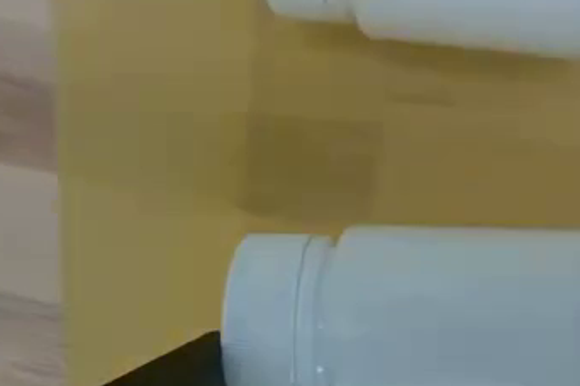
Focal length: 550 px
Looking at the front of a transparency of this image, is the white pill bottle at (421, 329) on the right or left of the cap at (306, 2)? right
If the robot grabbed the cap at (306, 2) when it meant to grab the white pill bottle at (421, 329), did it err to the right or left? left
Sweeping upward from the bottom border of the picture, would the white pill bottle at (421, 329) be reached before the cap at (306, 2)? yes
